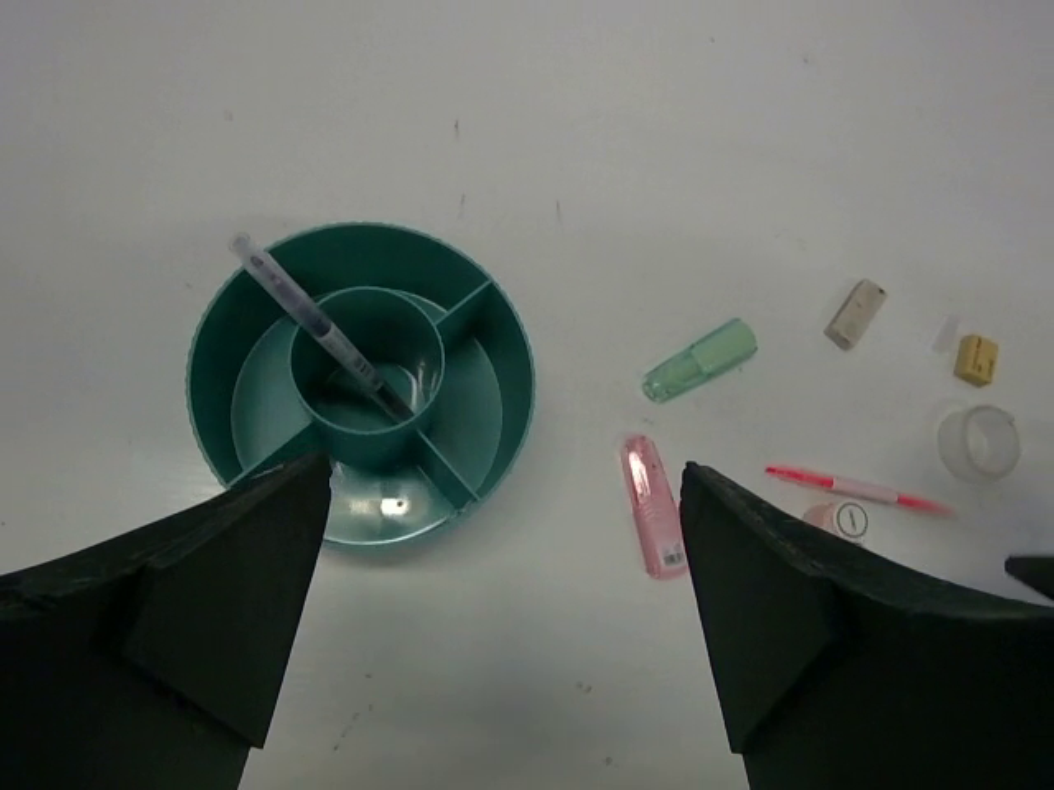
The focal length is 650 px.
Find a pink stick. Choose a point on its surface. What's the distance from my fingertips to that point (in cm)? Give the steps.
Where the fingertips would meet: pixel (500, 473), depth ~ 14.9 cm
Pink stick: pixel (654, 506), depth ~ 38.2 cm
Forward = object depth - fingertip depth = 38.2 - 14.9 = 23.3 cm
Right of the fingertips ~ 8.1 cm
Down from the fingertips ~ 4.5 cm
Distance = sqrt(forward**2 + right**2 + down**2) = sqrt(23.3**2 + 8.1**2 + 4.5**2) = 25.1 cm
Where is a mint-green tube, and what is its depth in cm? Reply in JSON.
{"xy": [700, 361], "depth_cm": 41.2}
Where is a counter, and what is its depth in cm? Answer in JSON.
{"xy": [496, 99], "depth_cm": 44.1}
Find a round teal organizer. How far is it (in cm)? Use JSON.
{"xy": [223, 329], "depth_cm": 29.6}
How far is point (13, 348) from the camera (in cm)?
34.0
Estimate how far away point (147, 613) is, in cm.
8.0
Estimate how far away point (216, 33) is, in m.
0.41
